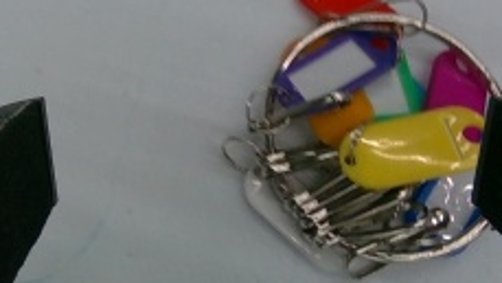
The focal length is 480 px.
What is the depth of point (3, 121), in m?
0.082
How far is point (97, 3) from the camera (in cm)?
20.4
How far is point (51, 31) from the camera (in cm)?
20.3
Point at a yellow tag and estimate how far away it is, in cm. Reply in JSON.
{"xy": [397, 152], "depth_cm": 15.0}
